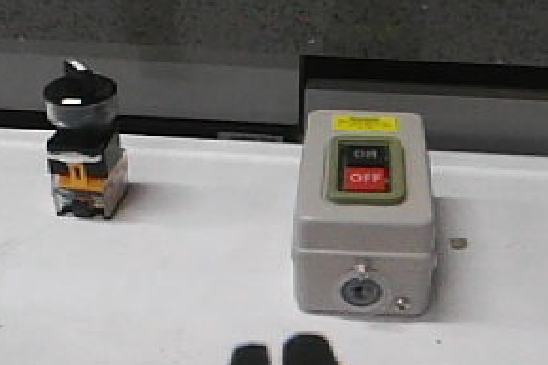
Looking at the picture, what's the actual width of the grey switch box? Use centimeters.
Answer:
~5.6 cm
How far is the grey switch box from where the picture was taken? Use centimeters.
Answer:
~37.6 cm
